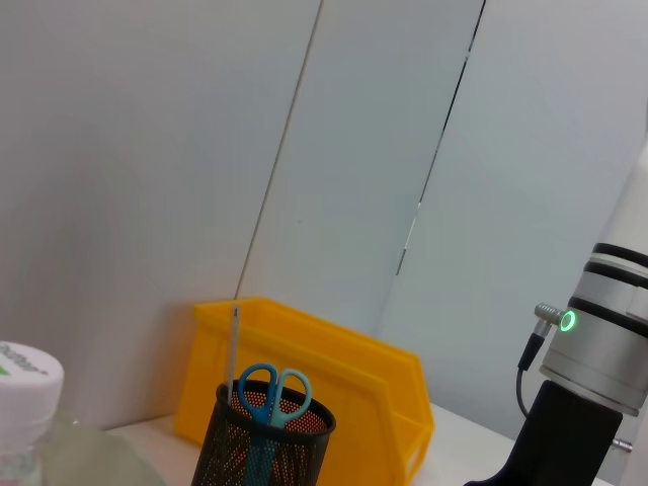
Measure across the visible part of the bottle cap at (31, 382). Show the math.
True span: about 2.8 cm
Opposite edges: (31, 348), (31, 443)
Span in the image = 443 - 348 = 95 px
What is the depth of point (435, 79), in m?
0.867
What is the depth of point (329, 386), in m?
0.497
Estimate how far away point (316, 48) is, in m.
0.612
